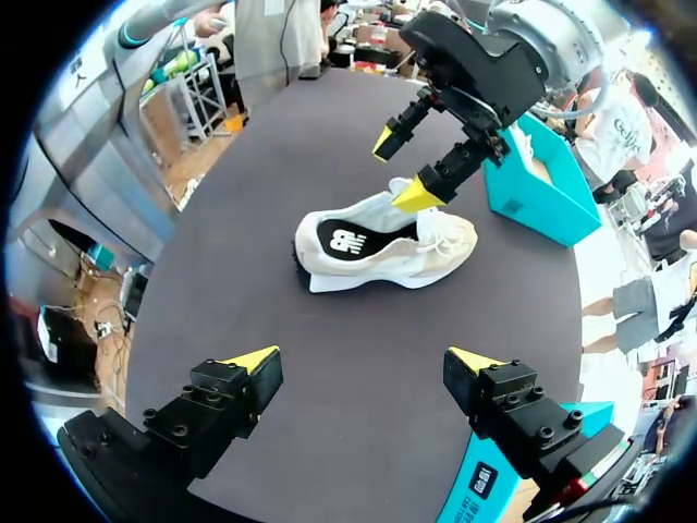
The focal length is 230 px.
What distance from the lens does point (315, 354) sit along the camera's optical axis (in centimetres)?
30.7

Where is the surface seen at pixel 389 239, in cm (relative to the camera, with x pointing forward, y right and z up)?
(33.9, 3.7, 4.3)

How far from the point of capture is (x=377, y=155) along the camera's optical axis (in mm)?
234

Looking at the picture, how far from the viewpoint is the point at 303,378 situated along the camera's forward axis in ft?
0.957

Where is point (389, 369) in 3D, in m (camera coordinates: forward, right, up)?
(0.309, 0.036, -0.148)

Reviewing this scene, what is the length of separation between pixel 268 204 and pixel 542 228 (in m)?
0.610

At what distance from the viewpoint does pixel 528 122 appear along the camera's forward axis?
0.472m

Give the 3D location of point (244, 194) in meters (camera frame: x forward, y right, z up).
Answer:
(0.390, -0.235, 0.144)

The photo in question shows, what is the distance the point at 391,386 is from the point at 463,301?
0.182 m

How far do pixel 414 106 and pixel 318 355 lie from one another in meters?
0.339

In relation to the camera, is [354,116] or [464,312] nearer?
[464,312]

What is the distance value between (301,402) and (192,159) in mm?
2054

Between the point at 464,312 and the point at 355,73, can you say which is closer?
the point at 464,312

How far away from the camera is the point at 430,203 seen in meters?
0.190

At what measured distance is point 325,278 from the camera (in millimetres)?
303

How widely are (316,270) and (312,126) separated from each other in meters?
0.413

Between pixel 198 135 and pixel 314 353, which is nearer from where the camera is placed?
pixel 314 353

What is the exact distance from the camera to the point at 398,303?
34.7 centimetres

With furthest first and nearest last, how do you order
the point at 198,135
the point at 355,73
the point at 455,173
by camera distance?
the point at 198,135 > the point at 355,73 > the point at 455,173

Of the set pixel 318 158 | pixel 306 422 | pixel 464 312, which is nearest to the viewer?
pixel 306 422

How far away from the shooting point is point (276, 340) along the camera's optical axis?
0.306m

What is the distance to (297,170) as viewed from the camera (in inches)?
16.65

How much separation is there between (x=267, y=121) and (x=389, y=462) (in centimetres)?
78.3
